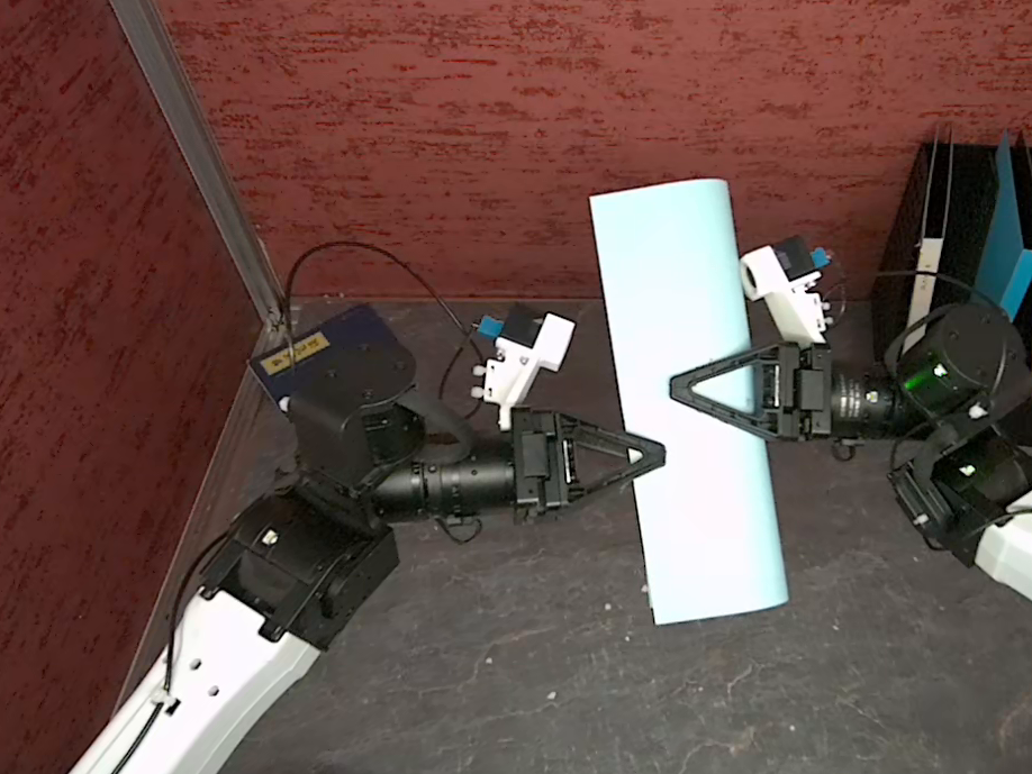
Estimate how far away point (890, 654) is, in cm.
89.8
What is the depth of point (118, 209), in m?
0.897
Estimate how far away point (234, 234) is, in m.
1.124
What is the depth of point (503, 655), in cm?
89.3
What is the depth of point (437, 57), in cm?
95.7
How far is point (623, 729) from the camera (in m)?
0.844
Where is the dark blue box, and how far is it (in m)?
(350, 363), 0.468 m
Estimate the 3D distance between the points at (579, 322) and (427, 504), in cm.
16.0
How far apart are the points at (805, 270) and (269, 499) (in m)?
0.384
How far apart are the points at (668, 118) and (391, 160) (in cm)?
36.8
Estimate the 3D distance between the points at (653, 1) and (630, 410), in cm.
56.0
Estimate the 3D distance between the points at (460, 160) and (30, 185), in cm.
47.2
